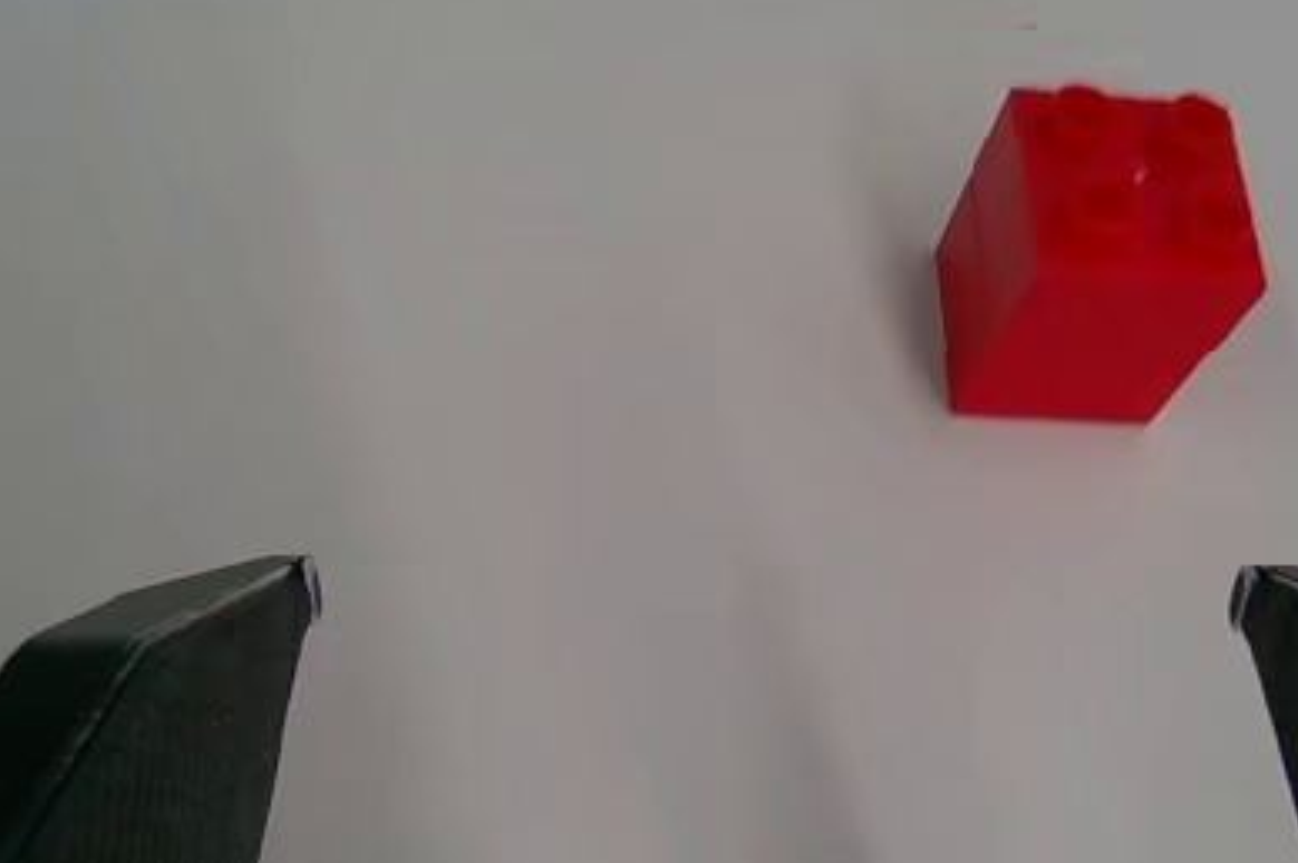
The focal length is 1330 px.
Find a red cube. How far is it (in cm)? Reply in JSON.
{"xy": [1102, 252], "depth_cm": 16.6}
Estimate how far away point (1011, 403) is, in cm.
18.9
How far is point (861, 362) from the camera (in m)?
0.195
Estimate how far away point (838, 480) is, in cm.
18.4
